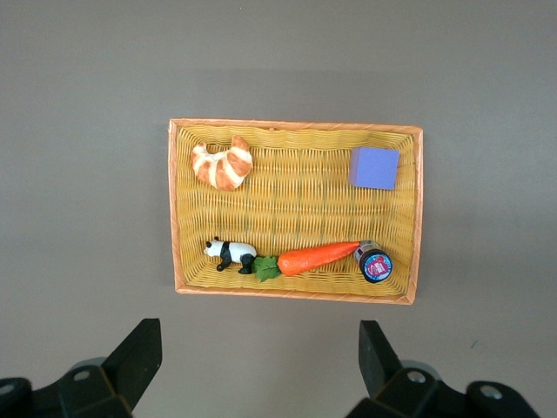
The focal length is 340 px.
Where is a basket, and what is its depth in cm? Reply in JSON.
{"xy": [297, 200], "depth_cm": 59.2}
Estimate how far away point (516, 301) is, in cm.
60.5
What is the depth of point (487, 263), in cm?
59.8
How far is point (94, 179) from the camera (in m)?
0.605
